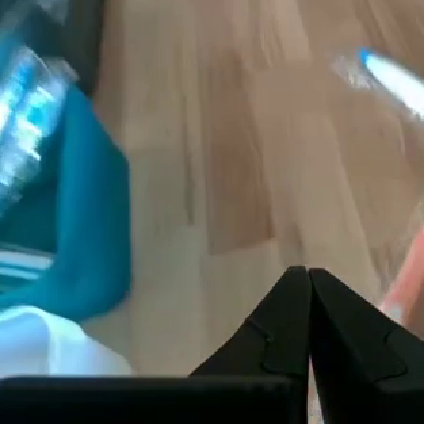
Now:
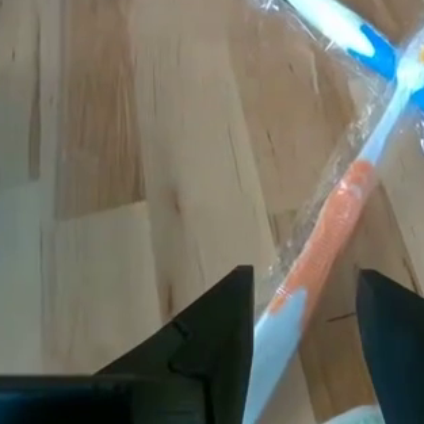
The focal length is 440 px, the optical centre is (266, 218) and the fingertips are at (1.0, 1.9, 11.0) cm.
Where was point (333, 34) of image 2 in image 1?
[415, 106]
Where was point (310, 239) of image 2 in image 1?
[403, 266]
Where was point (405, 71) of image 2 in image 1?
out of view
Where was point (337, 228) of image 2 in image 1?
out of view
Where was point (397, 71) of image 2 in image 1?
out of view
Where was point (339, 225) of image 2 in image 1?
out of view
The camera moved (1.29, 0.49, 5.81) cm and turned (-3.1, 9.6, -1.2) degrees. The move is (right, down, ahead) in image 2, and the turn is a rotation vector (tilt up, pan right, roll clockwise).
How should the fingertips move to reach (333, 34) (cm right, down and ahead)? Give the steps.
Same point in image 1: (415, 106)
Lens distortion: small
Corrected for the turn = (415, 106) rotated by (3.1, -9.6, 1.2) degrees = (341, 88)
Shift in y = 88 - 34 = 54 px
Pixels from centre = 88 - 218 = -130 px
Depth = (focal length * move down - pixels from centre * move ahead) / shift = (440 * 0.49 - (-130) * 5.81) / 54 = (215.6 - (-755.3)) / 54 = 970.9 / 54 = 18.0 cm
Right of the camera = (x - centre x) * depth / focal length = (333 - 266) * 18.0 / 440 = 2.7 cm
Down from the camera = (y - centre y) * depth / focal length = (34 - 218) * 18.0 / 440 = -7.5 cm
From the fingertips = (right, down, depth) - fingertips = (2.7, -7.5, 18.0) - (1.0, 1.9, 11.0) = (1.7, -9.4, 7.0) cm
Between the fingers? no
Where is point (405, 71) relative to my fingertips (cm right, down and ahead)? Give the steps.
Same point in image 1: out of view, so can't triangulate
Estimated depth: about 16.0 cm
Right of the camera = (x - centre x) * depth / focal length = (405 - 266) * 16.0 / 440 = 5.1 cm
Down from the camera = (y - centre y) * depth / focal length = (71 - 218) * 16.0 / 440 = -5.3 cm
From the fingertips = (right, down, depth) - fingertips = (5.1, -5.3, 16.0) - (1.0, 1.9, 11.0) = (4.1, -7.2, 5.0) cm
Between the fingers? no
